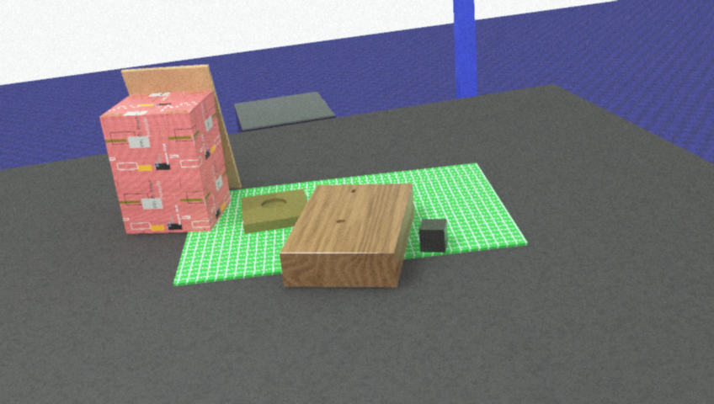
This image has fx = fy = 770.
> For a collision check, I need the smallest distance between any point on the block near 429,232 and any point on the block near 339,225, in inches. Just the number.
0.7
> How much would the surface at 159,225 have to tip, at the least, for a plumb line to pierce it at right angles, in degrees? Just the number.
90
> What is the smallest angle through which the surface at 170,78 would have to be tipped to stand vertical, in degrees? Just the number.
16
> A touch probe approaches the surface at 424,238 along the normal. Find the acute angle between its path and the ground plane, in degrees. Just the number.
0
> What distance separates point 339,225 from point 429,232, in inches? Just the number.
3.9
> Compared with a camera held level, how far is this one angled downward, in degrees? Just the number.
23
